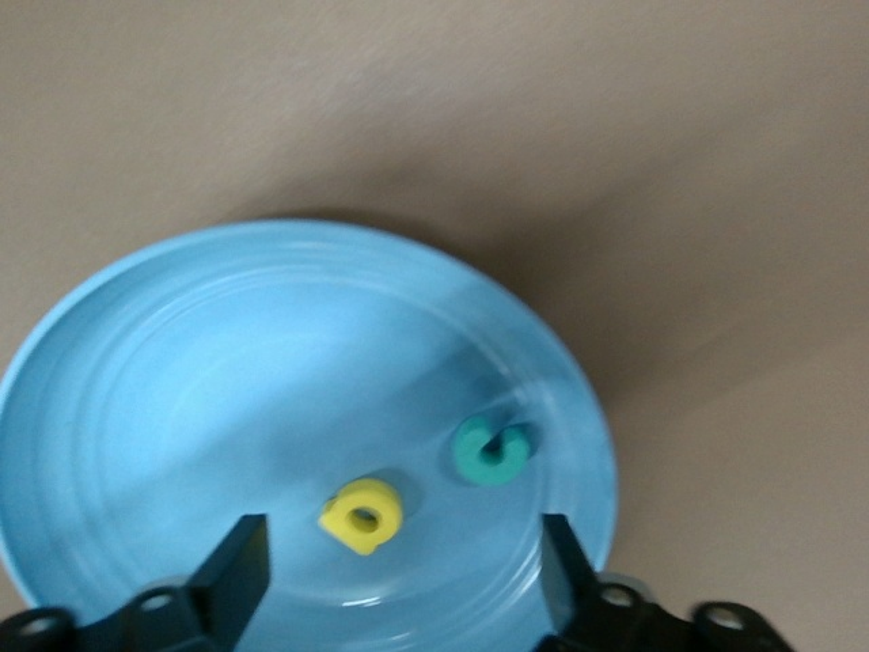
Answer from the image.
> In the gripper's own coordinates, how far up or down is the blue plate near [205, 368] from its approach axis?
The gripper should go 49 mm up.
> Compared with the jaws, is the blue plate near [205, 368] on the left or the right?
Hmm, left.
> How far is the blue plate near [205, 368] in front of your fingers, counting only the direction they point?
Roughly 11 mm ahead of the tips.
